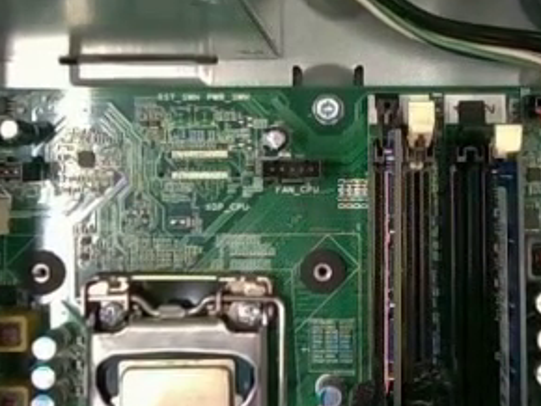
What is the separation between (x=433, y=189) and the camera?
188 millimetres

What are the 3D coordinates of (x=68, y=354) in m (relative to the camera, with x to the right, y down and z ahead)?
(-0.052, 0.039, 0.204)

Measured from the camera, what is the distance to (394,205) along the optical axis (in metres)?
0.186

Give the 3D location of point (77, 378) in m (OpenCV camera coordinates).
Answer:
(-0.050, 0.045, 0.205)

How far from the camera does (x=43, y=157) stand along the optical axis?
206mm

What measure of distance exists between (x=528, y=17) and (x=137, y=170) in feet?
0.384

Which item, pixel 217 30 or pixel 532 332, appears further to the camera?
pixel 532 332

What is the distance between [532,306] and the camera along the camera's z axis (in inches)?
7.26

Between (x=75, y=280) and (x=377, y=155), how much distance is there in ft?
0.286

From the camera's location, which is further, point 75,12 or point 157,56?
point 157,56

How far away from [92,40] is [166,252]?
0.194ft

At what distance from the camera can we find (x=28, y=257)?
208 millimetres

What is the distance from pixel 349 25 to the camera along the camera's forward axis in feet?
0.674

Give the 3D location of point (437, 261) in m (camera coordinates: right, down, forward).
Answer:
(0.042, 0.015, 0.186)

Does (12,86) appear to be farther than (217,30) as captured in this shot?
Yes

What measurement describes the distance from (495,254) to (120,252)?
3.86 inches

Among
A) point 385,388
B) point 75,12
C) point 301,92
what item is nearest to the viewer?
point 75,12

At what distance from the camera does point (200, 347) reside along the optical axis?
0.651 feet

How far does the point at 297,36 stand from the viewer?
207 mm

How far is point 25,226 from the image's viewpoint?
0.681ft

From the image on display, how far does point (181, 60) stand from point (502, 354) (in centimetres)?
11.4

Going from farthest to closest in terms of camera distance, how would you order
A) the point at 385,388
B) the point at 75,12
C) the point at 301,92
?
the point at 301,92 → the point at 385,388 → the point at 75,12

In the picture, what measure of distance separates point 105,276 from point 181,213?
0.026 meters
